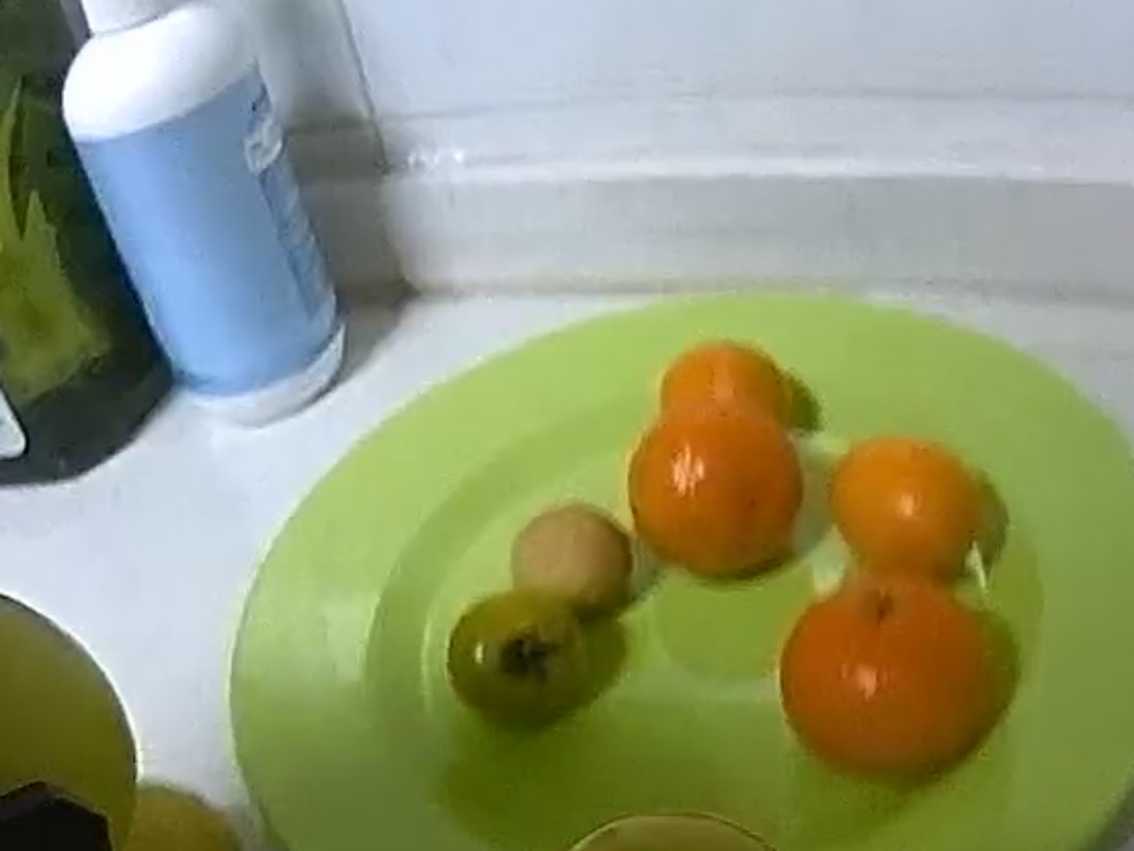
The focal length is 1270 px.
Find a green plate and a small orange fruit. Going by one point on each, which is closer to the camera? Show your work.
Green plate: at (394, 796), depth ≈ 26.2 cm
Small orange fruit: at (882, 675), depth ≈ 23.7 cm
Comparison: 23.7 < 26.2
Answer: small orange fruit
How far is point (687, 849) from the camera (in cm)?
11.2
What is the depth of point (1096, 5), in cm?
32.1
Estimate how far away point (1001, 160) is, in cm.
35.5
